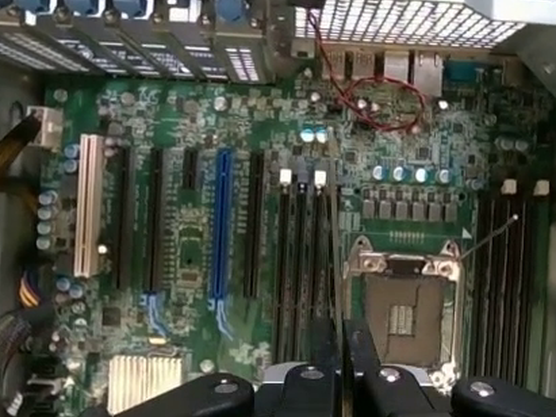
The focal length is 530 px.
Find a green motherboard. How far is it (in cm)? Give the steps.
Pixel: (209, 279)
Edges: (42, 250), (487, 231)
Size in the image = sqrt((487 - 42)**2 + (250 - 231)**2) = 445 px
True size ~ 28.1 cm
Distance from the camera = focal length * true size / size in the image = 530 * 28.1 / 445 = 33.5 cm
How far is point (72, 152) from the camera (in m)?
0.329
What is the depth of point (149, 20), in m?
0.227
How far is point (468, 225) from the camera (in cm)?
34.0
